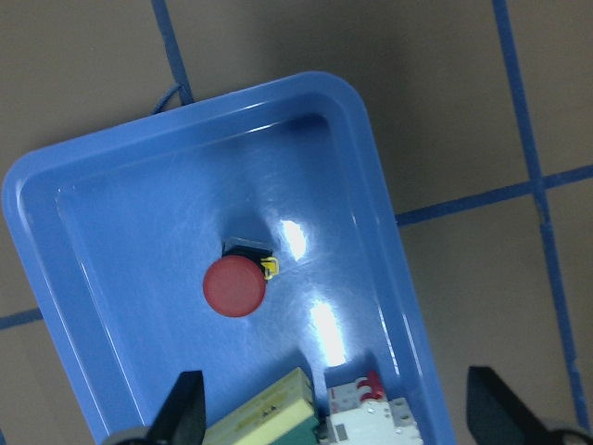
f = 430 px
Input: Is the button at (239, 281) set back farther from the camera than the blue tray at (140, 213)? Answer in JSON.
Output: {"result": false}
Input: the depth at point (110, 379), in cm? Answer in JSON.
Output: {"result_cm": 32.6}
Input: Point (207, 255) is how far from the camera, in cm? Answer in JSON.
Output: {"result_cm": 32.6}
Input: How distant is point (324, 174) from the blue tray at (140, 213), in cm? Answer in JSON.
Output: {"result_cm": 14.1}
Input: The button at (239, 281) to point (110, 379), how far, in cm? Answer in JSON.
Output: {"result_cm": 15.6}
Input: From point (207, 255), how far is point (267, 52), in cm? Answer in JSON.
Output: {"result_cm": 15.5}
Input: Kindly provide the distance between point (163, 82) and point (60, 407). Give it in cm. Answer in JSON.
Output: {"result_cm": 26.6}
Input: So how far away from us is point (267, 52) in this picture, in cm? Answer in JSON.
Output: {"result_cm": 30.7}
